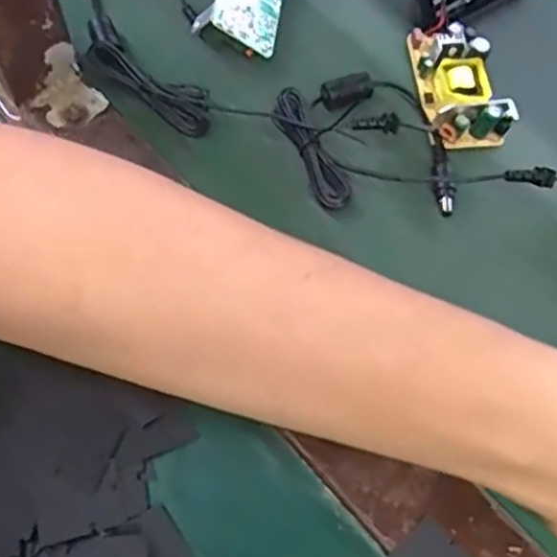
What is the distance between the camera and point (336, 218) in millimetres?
357

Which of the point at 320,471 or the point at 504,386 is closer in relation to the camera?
the point at 504,386

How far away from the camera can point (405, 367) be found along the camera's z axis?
22.3 centimetres

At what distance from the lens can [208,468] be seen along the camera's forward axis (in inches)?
11.98

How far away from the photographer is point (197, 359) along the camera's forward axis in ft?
0.781

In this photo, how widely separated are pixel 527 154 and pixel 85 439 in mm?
268

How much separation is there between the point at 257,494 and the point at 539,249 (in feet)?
0.655

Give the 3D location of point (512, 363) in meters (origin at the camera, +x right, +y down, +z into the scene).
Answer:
(0.072, 0.026, 0.218)

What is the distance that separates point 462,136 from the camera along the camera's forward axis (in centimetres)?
37.4

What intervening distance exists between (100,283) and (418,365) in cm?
10.7

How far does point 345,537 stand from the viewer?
0.969 ft

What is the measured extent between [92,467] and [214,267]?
11.7 cm

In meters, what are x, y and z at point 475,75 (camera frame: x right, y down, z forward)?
(0.105, -0.109, 0.374)

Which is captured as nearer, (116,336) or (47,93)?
(116,336)

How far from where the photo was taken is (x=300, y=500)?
0.302 meters

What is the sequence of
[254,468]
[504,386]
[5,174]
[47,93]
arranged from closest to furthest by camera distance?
1. [504,386]
2. [5,174]
3. [254,468]
4. [47,93]

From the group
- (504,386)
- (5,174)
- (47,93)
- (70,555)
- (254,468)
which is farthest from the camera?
(47,93)

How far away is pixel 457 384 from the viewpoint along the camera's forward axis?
22.0 cm

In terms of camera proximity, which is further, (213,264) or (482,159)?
(482,159)

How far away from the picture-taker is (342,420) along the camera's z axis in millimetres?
240

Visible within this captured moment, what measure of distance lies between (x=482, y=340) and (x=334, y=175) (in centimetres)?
14.9

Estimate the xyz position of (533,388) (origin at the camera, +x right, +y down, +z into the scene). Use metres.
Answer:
(0.077, 0.033, 0.216)

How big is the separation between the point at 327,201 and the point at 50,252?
152 millimetres
